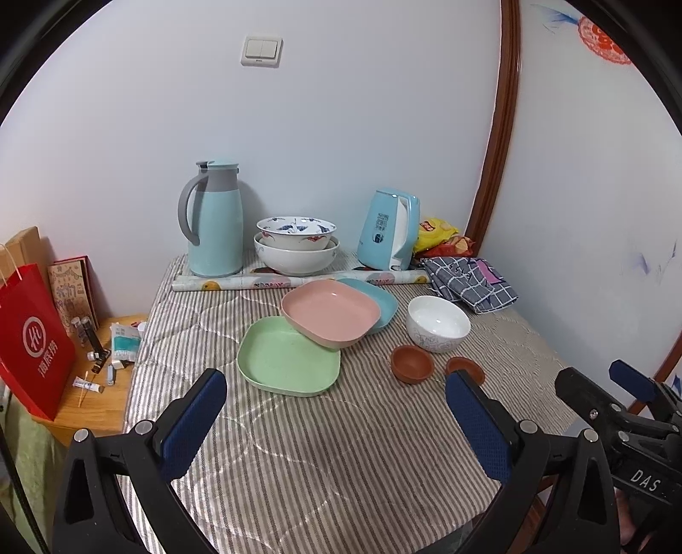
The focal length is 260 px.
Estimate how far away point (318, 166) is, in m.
0.600
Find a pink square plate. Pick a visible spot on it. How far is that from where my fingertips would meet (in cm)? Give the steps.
Where the fingertips would meet: at (336, 364), depth ≈ 13.1 cm
Pink square plate: at (328, 313), depth ≈ 43.4 cm
Ahead = object depth - fingertip depth = 43.4 - 13.1 = 30.3 cm
Right of the fingertips ≈ -1.3 cm
Down from the fingertips ≈ -0.6 cm
Straight-line distance = √(ahead² + right² + down²) = √(30.3² + (-1.3)² + (-0.6)²) = 30.3 cm
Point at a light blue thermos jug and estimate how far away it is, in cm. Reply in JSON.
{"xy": [212, 222], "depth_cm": 46.1}
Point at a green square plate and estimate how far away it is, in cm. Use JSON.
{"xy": [285, 362], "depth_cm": 36.8}
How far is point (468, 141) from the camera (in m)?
0.686
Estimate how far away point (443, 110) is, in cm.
59.9
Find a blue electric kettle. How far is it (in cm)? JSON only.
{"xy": [390, 237], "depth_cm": 61.2}
